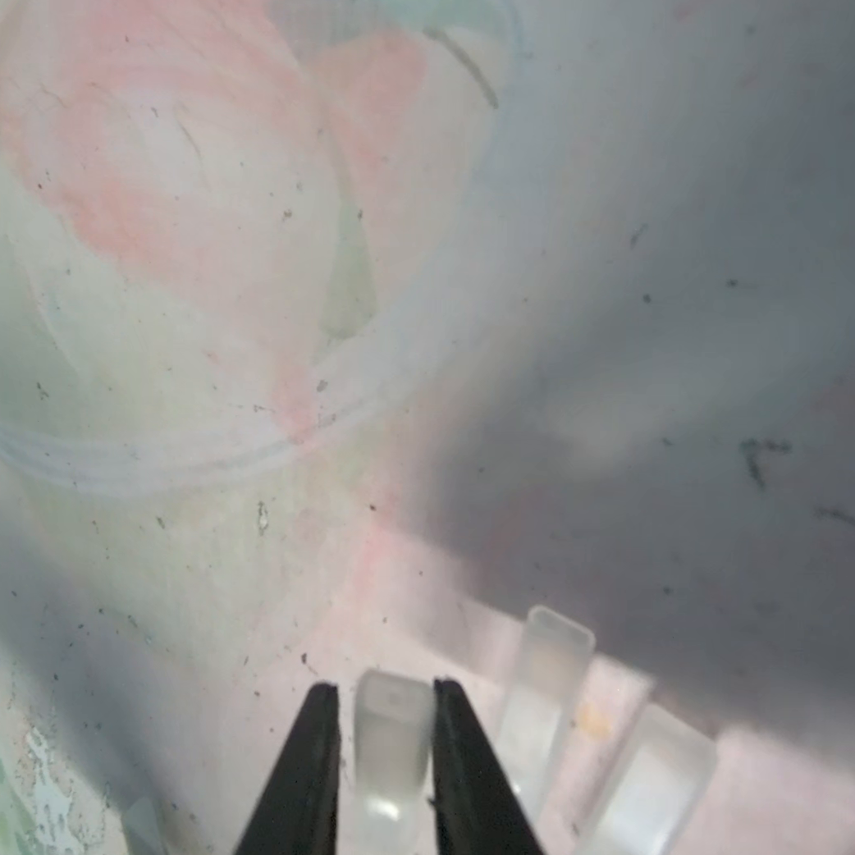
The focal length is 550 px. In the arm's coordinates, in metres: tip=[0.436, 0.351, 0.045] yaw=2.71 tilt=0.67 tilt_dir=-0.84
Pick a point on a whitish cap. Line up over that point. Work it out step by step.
Whitish cap: at (391, 739)
Spot straight below the gripper: (451, 623)
Gap right in the image ~ 0.008 m, after correcting for the viewing angle (in raw pixels, the point is left of the landing spot)
Gap up in the image ~ 0.002 m
Image right, in the arm's axes = (cos(yaw), sin(yaw)) = (cos(2.71), sin(2.71)) = (-0.908, 0.418)
Image up, in the arm's axes = (-sin(yaw), cos(yaw)) = (-0.418, -0.908)
Move = gap right * image right + gap up * image up = 0.008 * (-0.908, 0.418) + 0.002 * (-0.418, -0.908) = (-0.008, 0.002) m
Target = tip + move = (0.436, 0.351) + (-0.008, 0.002) = (0.428, 0.353) m
Length of the move = sqrt((-0.008)**2 + 0.002**2) = 0.008 m
Lined up before moving (within 0.02 m)? 0.008 < 0.02, so yes
